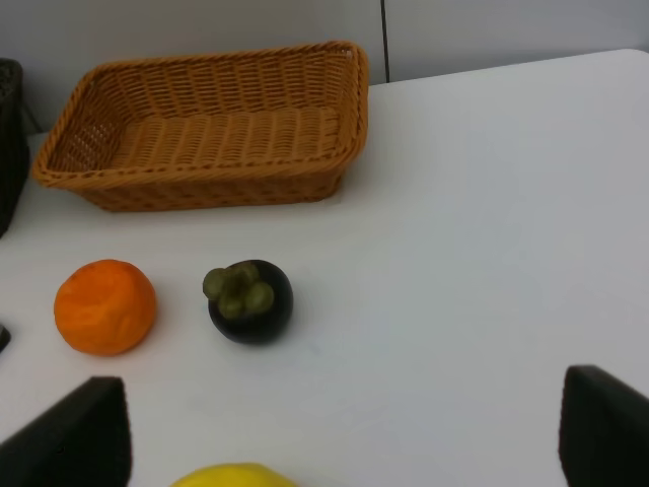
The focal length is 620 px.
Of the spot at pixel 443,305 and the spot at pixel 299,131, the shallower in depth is the spot at pixel 443,305.
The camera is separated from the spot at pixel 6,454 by 9 cm.
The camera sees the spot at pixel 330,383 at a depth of 43 cm.
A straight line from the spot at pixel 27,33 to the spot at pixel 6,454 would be 70 cm long.
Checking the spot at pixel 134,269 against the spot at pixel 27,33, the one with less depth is the spot at pixel 134,269.
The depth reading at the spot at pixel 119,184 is 51 cm.
